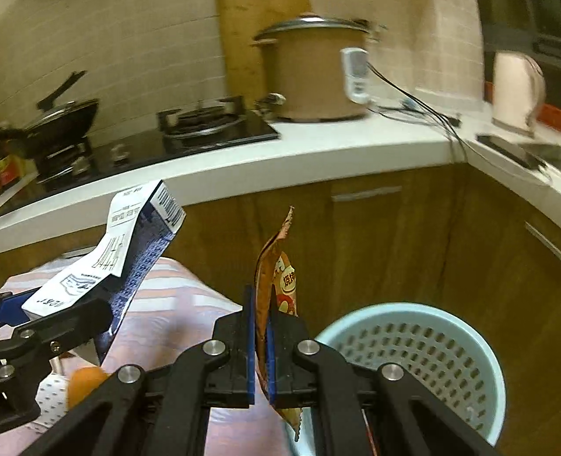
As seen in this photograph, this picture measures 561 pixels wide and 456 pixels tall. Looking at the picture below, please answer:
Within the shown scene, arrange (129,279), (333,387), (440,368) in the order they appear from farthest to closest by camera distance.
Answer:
(440,368) > (129,279) > (333,387)

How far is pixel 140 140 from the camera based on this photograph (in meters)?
0.630

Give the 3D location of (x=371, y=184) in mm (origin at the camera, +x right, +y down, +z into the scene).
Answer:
(164, -76, 460)

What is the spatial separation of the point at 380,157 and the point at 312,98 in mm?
211

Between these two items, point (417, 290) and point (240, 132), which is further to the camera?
point (417, 290)

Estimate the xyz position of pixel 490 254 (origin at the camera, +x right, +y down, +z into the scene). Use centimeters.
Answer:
(44.5, 5.4, 44.0)

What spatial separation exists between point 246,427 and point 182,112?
2.192 ft

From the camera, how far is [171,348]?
253 mm

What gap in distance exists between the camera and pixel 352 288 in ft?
1.973

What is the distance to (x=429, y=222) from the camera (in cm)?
54.7

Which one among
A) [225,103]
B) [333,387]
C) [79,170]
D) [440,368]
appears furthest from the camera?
[225,103]

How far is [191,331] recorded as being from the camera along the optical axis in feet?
0.891

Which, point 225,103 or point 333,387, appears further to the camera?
point 225,103

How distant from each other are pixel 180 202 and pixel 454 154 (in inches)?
20.04

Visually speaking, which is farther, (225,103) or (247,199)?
(225,103)

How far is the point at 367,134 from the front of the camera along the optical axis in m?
0.455

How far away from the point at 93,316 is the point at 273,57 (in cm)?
58.2

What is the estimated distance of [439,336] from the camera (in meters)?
0.316

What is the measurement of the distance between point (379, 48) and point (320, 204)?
82.2 cm

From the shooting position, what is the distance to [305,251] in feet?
1.684

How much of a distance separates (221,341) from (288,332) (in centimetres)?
2.4

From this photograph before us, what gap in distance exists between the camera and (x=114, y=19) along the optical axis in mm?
582

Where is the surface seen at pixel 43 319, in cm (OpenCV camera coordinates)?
(-10.0, 4.0, 7.7)
